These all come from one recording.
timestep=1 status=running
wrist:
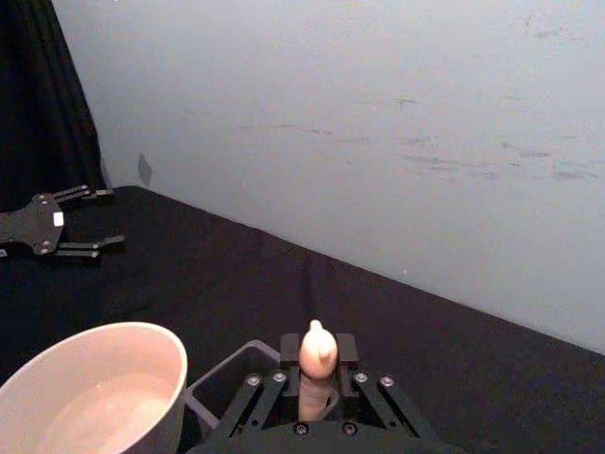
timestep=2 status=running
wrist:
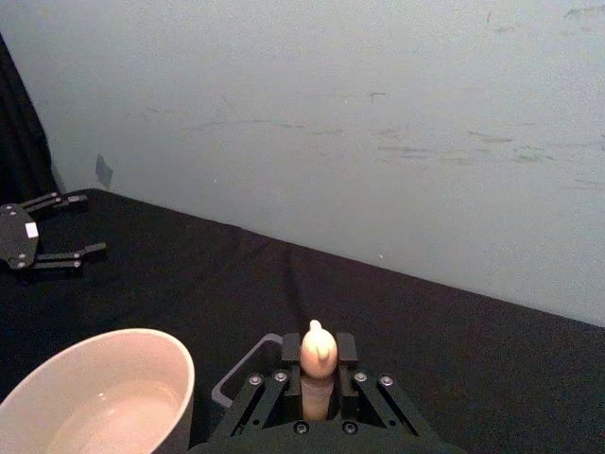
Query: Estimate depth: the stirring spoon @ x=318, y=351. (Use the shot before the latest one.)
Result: 145 millimeters
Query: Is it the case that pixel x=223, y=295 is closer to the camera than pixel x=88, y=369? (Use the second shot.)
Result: no
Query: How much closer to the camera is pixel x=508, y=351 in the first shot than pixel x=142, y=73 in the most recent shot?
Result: 240 millimeters
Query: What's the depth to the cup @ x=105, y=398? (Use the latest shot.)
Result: 303 millimeters
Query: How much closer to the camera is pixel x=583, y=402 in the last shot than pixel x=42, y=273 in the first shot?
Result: 232 millimeters
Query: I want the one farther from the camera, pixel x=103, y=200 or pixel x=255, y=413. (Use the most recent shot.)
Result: pixel x=103, y=200
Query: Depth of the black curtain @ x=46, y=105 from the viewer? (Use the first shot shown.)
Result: 850 millimeters
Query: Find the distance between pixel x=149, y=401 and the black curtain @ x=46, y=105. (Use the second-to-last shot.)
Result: 833 millimeters
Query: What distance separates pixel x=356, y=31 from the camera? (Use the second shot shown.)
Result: 391 millimeters
